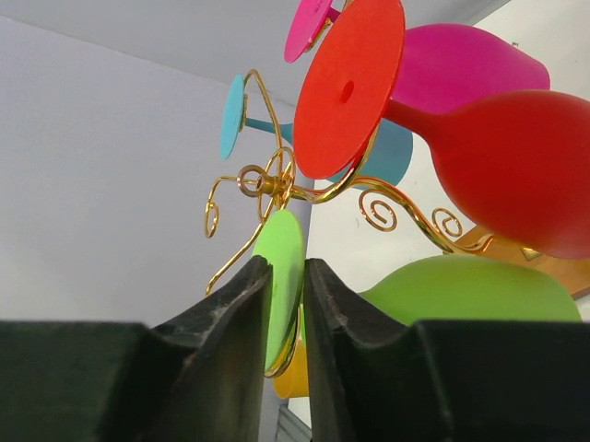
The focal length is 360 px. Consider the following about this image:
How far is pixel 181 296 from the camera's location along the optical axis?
0.78 m

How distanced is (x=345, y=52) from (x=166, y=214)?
2.309 ft

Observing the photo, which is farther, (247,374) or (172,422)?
(247,374)

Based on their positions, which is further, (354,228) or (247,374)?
(354,228)

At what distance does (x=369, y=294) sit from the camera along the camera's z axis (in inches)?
7.78

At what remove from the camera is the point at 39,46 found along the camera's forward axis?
2.290 ft

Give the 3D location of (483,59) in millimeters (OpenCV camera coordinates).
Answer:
(122, -102, 229)

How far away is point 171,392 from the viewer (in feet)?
0.14

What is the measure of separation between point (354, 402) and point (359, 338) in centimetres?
1.1

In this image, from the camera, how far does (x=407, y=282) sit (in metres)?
0.19

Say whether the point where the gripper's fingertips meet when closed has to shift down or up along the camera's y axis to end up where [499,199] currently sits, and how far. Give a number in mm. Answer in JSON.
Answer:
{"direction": "up", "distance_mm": 28}

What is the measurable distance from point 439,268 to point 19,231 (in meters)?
0.75

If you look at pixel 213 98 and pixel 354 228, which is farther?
pixel 213 98

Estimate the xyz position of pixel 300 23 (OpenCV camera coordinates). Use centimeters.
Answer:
(0.5, -13.0, 24.0)

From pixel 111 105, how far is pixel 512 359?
0.86 meters

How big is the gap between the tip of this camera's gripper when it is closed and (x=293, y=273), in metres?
0.01

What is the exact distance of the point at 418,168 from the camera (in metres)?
0.59

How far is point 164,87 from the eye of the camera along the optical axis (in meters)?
0.80

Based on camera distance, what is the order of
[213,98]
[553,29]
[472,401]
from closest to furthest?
[472,401], [553,29], [213,98]

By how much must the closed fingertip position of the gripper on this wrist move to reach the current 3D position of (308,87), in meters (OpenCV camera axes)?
(0.010, -0.080, 0.021)

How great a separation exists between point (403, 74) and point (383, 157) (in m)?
0.10

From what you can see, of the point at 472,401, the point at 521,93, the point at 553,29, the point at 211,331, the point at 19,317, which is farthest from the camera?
the point at 19,317

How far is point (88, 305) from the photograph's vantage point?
702 millimetres

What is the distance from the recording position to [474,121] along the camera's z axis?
0.16 meters

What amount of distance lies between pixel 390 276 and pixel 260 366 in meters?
0.11

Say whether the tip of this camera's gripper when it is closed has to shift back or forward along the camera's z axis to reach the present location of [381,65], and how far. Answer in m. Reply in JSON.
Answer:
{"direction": "back", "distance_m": 0.028}

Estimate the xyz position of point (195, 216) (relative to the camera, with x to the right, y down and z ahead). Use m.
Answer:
(-0.217, -0.003, 0.810)
